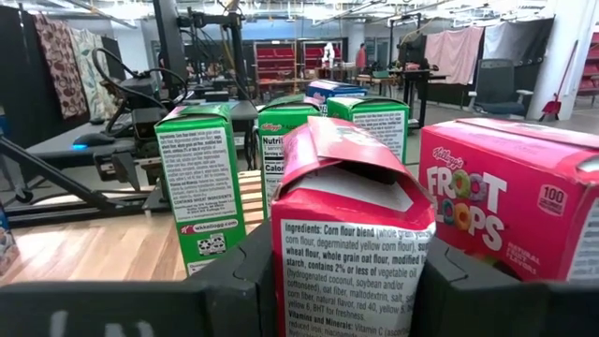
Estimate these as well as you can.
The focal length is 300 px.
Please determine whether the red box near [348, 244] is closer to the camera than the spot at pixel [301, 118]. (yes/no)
Yes.
